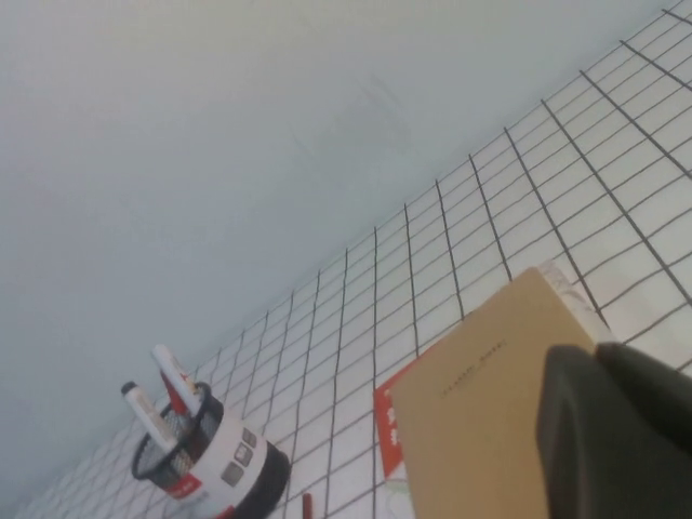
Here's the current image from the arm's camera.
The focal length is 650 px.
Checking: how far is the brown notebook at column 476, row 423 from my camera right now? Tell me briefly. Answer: Its depth is about 392 mm.
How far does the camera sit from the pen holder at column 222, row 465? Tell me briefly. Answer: Maybe 521 mm.
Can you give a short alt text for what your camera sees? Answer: A tilted view of a white grid-lined surface with a brown notebook and a black and white cup of markers.
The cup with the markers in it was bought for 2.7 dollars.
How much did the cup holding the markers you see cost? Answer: 2.7 dollars
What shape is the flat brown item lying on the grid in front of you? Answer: It is rectangular.
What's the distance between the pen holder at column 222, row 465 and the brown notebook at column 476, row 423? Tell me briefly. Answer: Estimated: 226 mm.
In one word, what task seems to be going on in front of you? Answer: Tidying
